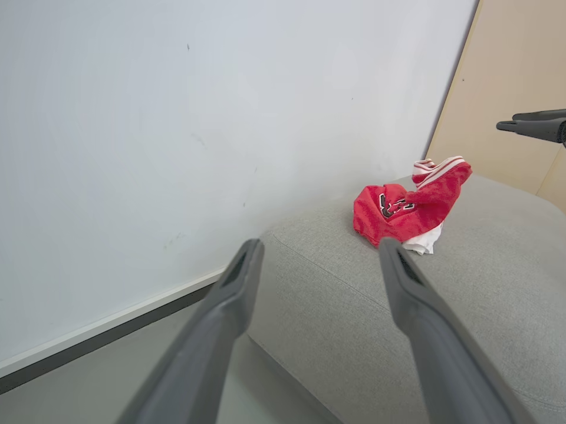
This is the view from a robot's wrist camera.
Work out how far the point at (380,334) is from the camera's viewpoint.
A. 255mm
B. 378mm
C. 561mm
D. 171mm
B
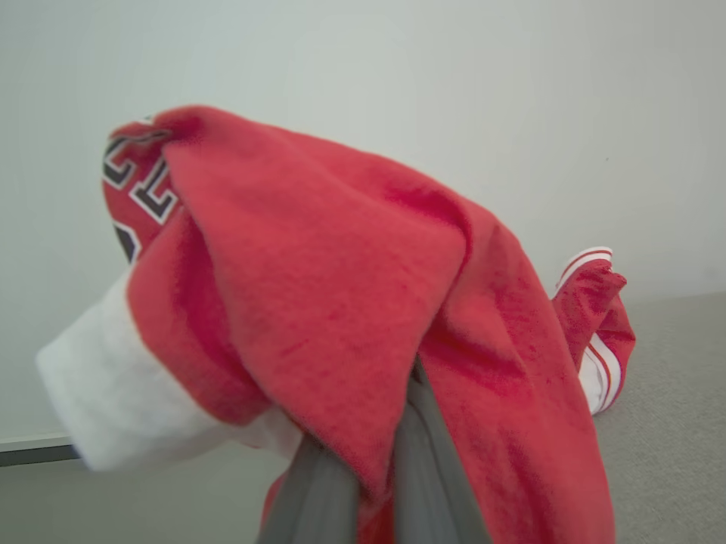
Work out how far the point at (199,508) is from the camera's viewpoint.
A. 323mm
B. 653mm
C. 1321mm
B
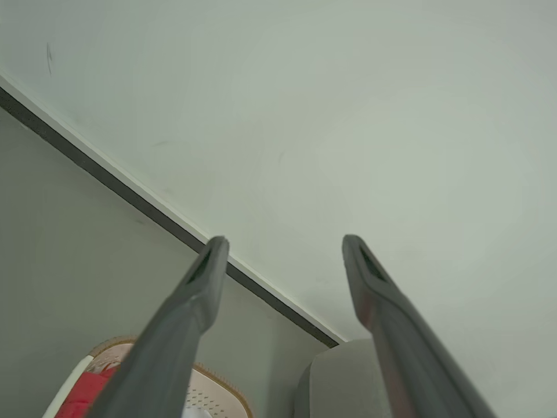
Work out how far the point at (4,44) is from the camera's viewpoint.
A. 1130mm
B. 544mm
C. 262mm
B
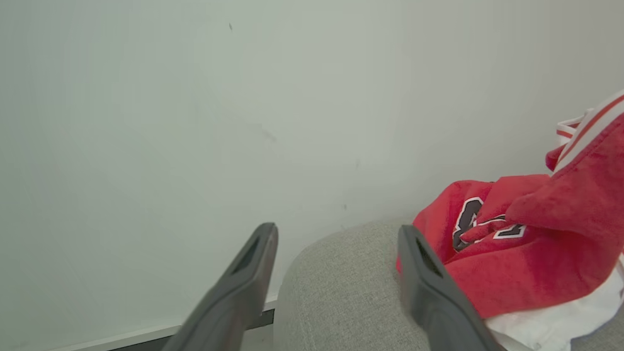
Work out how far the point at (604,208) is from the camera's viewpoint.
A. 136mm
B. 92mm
A
